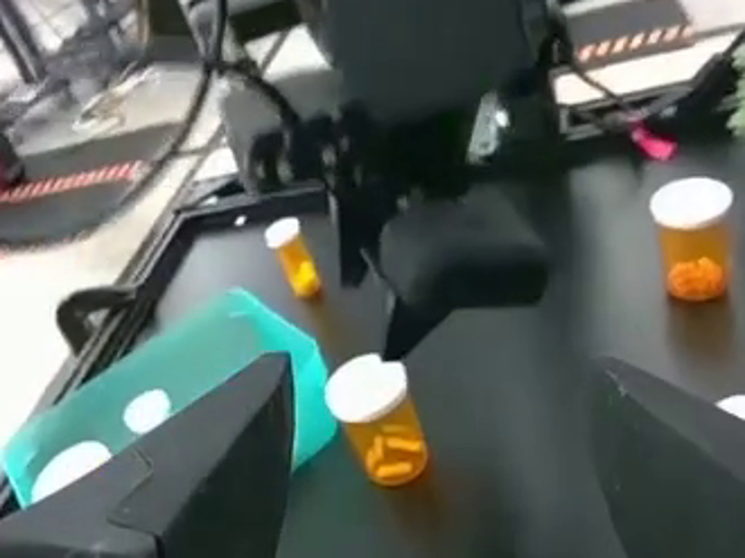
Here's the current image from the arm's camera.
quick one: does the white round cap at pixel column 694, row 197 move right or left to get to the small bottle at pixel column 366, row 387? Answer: left
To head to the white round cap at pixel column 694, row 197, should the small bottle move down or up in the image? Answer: up
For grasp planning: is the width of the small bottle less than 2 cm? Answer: No.
